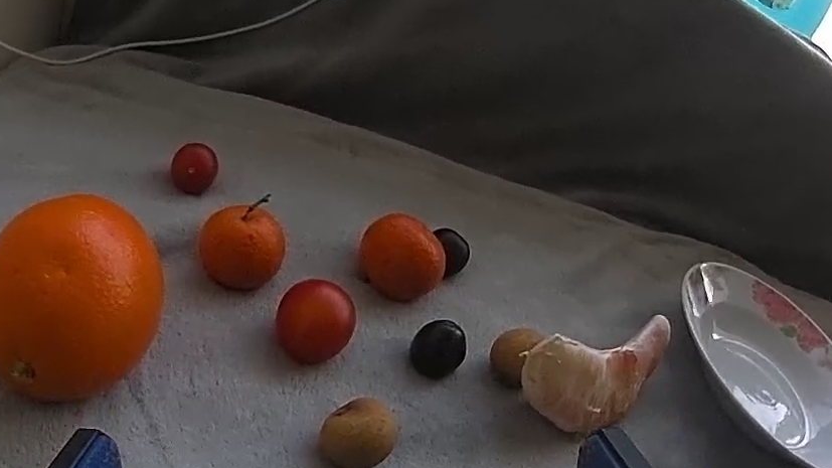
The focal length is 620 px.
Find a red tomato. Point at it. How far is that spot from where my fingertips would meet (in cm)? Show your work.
Where the fingertips would meet: pixel (348, 425), depth: about 13.1 cm
Red tomato: pixel (315, 320), depth: about 23.8 cm
Forward = object depth - fingertip depth = 23.8 - 13.1 = 10.7 cm
Right of the fingertips: about -1.3 cm
Down from the fingertips: about -1.3 cm
Straight-line distance = sqrt(forward^2 + right^2 + down^2) = sqrt(10.7^2 + (-1.3)^2 + (-1.3)^2) = 10.9 cm
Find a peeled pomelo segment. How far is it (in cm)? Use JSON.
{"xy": [595, 380], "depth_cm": 24.5}
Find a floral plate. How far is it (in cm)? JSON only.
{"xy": [780, 370], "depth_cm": 34.6}
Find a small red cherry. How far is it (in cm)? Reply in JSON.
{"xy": [192, 166], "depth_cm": 29.5}
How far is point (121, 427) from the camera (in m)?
0.194
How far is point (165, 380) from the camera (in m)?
0.216
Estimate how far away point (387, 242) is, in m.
0.282
